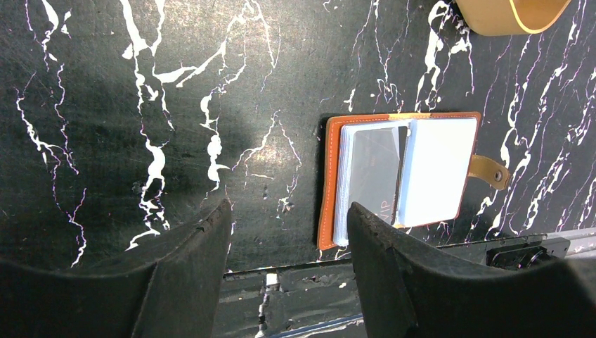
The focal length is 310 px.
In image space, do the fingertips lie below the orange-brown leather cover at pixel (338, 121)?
yes
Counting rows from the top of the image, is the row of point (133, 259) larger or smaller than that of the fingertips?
larger
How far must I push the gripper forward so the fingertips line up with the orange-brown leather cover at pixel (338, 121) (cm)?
7.8
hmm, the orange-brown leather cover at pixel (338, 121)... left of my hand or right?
right
